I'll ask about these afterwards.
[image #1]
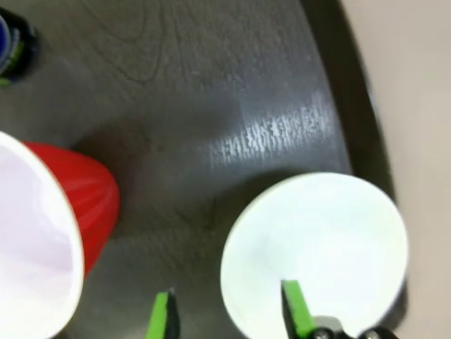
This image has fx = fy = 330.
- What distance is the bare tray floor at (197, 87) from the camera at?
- 21.3 cm
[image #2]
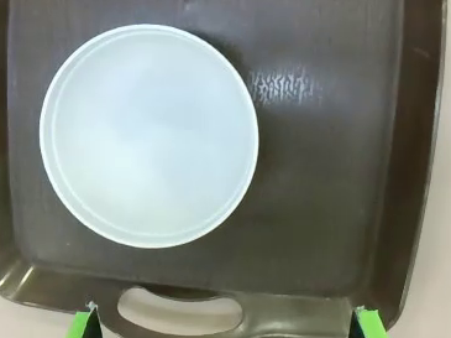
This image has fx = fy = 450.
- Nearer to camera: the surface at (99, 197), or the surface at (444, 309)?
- the surface at (99, 197)
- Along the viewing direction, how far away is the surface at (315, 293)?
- 28.9 cm
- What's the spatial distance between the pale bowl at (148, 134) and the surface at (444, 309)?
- 23.8 cm
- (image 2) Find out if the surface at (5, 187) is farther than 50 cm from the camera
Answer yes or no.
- no
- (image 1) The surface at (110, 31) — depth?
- 20.3 cm
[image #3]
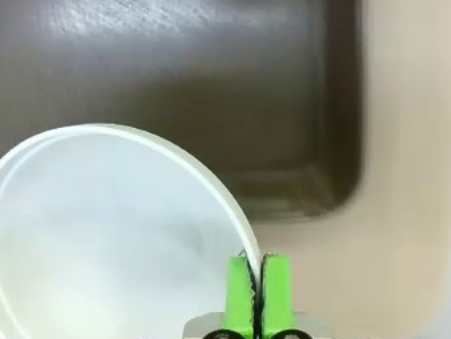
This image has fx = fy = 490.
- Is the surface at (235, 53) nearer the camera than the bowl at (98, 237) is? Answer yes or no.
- no
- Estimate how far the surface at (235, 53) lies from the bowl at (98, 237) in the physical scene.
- 13.5 cm
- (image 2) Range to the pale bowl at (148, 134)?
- 26.7 cm
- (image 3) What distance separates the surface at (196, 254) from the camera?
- 17.4 cm
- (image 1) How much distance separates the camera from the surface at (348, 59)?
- 21.1 cm
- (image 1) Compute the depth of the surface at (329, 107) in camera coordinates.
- 22.1 cm
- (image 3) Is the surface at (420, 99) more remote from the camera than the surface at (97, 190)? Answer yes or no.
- yes
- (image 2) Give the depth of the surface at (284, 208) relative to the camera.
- 27.7 cm
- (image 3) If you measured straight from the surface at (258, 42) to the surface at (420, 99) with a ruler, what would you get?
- 10.2 cm
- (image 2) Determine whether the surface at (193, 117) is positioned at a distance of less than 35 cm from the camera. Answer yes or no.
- yes
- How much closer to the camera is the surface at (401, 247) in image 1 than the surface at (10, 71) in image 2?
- 9.5 cm
